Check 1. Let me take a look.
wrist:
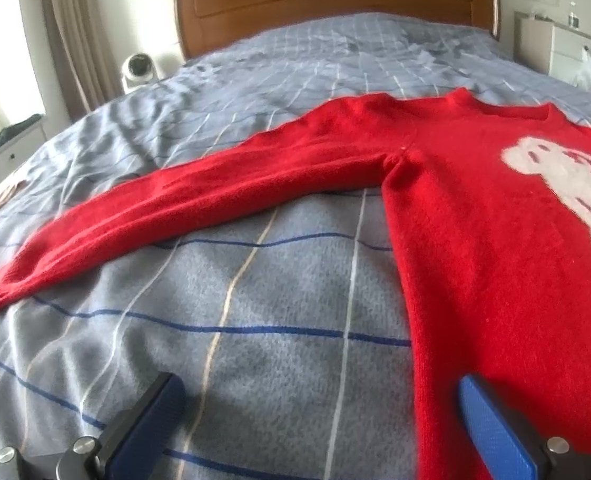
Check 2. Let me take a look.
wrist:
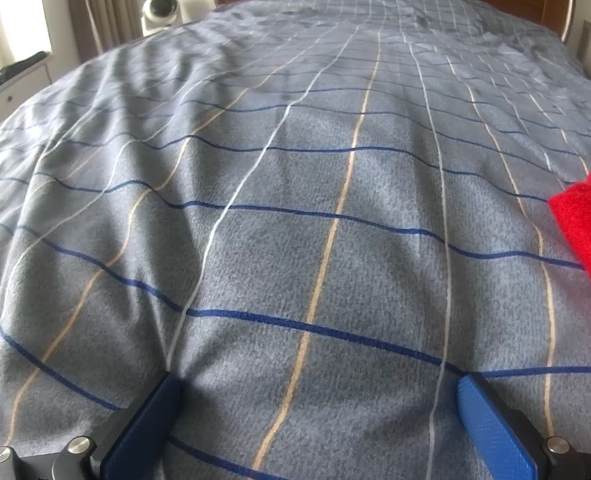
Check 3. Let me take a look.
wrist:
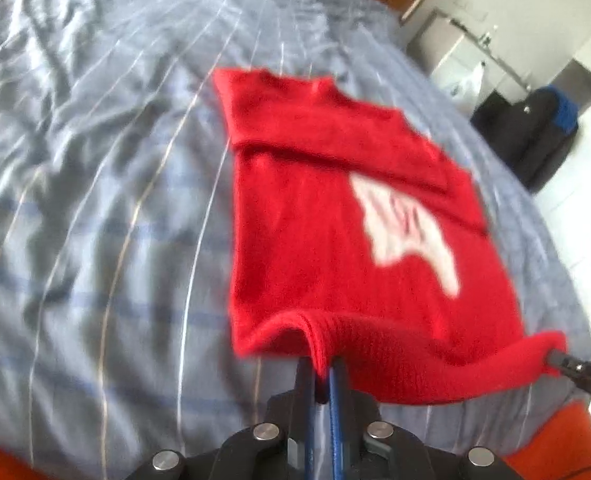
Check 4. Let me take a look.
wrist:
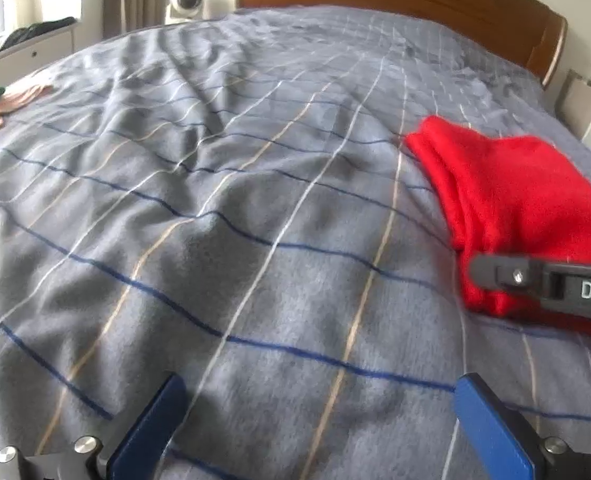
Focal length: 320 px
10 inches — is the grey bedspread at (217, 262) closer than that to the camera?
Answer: yes
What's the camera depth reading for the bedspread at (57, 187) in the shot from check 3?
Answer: approximately 7.5 inches
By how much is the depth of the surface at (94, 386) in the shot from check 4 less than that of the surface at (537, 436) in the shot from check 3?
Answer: 7.2 inches
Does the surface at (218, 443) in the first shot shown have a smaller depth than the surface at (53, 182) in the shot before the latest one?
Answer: yes
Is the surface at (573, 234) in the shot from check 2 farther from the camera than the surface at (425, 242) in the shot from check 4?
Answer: no
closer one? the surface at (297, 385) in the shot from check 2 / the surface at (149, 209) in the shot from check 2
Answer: the surface at (297, 385) in the shot from check 2
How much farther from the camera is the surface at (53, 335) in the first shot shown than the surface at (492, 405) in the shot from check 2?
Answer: 2.6 inches
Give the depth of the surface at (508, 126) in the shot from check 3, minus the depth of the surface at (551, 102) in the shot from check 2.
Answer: 51.1 inches
